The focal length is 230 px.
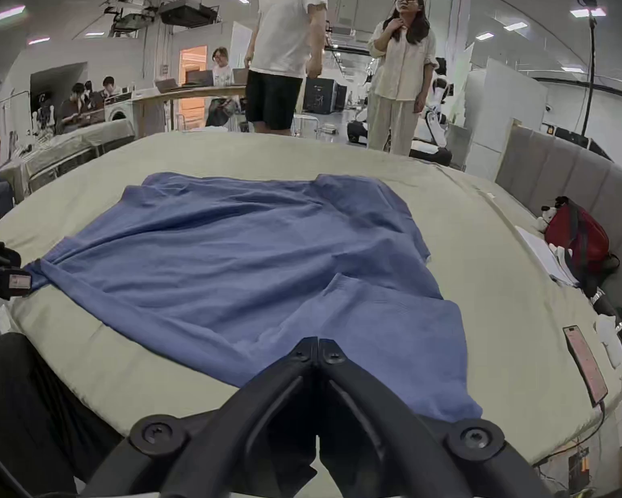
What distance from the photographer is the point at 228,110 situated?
2.340m

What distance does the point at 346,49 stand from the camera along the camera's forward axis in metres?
5.742

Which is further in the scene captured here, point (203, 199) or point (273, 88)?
point (273, 88)

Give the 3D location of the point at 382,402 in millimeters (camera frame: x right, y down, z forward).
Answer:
(22, 49, 61)

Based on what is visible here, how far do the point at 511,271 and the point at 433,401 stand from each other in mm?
349

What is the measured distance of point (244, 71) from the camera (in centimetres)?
172.2

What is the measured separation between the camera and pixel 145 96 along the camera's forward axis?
168.0cm

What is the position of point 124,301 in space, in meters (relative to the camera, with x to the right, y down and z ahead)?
(-0.222, 0.064, 0.211)

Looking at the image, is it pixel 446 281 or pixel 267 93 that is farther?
pixel 267 93

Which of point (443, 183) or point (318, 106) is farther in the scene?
point (318, 106)

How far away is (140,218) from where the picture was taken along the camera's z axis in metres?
0.346

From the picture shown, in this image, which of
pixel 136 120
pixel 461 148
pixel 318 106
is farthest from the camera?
pixel 318 106

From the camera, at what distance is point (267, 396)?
0.067m

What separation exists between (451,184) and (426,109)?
2361mm

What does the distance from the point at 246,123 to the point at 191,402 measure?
323.3 centimetres

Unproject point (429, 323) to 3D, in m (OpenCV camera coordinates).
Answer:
(0.130, 0.084, 0.223)

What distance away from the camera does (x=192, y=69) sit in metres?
4.955

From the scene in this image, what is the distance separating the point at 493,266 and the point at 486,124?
302.0 centimetres

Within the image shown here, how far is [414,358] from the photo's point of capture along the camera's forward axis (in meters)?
0.192

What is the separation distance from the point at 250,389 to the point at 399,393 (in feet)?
0.511

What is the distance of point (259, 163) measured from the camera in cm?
64.3

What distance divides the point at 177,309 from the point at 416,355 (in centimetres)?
25.3

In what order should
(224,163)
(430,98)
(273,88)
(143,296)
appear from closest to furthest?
1. (143,296)
2. (224,163)
3. (273,88)
4. (430,98)
